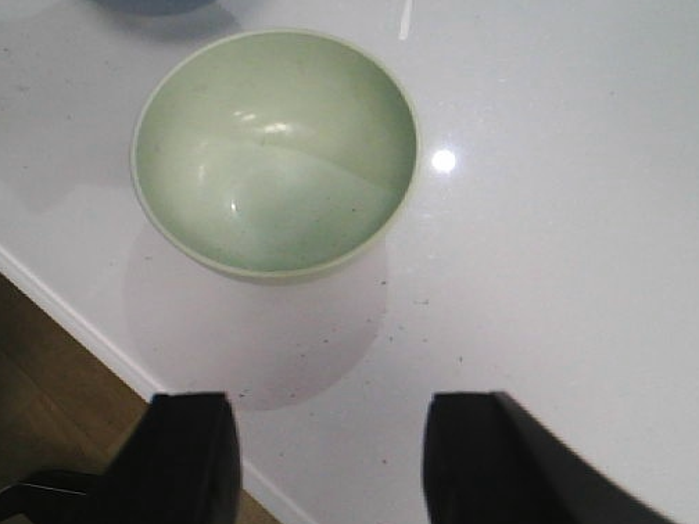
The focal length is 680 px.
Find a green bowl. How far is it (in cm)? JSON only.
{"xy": [273, 151], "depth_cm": 36.4}
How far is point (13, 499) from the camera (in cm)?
102.9
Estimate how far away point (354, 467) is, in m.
0.314
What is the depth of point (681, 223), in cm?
36.2
